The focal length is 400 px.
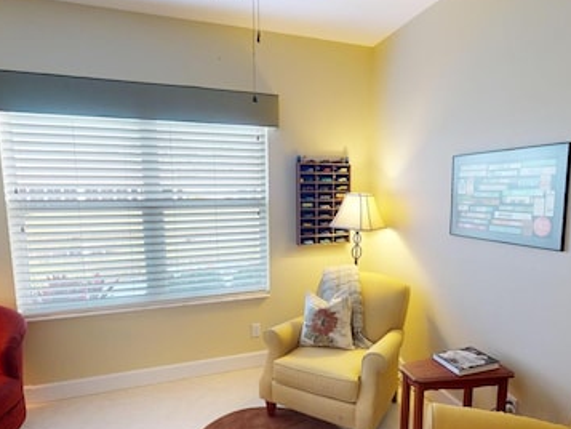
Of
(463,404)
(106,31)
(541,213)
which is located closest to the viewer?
(541,213)

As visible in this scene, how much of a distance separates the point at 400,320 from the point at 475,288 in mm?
538

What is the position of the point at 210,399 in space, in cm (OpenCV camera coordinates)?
(-49, 124, 262)

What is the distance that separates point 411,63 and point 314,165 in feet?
3.16

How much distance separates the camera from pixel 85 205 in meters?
2.67

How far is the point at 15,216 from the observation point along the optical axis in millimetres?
2570

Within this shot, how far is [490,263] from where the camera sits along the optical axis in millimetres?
2025

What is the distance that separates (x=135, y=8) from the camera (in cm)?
265

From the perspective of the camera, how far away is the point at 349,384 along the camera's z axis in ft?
6.69

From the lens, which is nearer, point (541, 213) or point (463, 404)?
point (541, 213)

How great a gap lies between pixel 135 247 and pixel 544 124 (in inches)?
98.5

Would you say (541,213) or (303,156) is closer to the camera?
(541,213)

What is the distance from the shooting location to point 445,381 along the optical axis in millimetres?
1742

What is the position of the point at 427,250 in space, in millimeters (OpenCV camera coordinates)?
(941, 240, 2538)

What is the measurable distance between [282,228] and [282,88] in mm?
1022

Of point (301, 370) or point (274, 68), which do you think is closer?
point (301, 370)

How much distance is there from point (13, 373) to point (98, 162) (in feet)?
4.29

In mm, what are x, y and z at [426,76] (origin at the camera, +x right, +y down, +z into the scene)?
(913, -879, 2556)

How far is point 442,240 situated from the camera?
7.87ft

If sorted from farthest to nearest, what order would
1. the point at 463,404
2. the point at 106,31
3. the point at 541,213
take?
the point at 106,31 > the point at 463,404 > the point at 541,213

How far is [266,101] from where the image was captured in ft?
9.56

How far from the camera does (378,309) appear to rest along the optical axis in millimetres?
2517

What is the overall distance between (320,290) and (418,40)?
1774 mm
